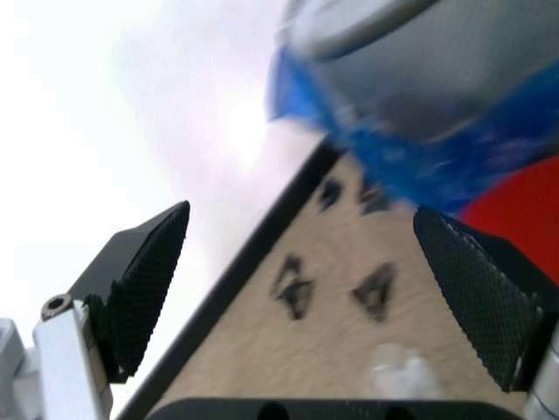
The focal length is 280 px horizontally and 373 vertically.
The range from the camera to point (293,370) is 0.395 m.
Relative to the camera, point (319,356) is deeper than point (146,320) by 0.289 m.
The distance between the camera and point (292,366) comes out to 0.399 m.
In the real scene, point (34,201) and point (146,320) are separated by 0.458 m, point to point.
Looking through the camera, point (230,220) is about 0.518 m away.
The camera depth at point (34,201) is 0.415 m.
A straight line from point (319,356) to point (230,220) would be 0.241 m long.
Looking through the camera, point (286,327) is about 0.438 m away.
